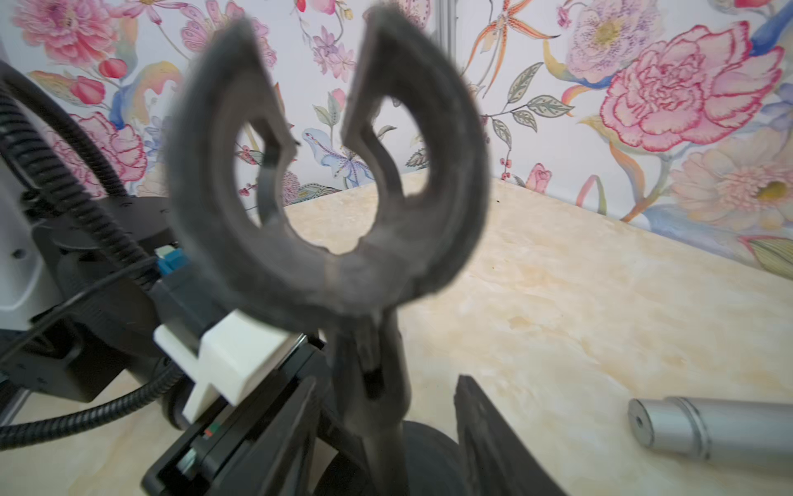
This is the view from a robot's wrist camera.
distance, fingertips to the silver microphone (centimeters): 20.2
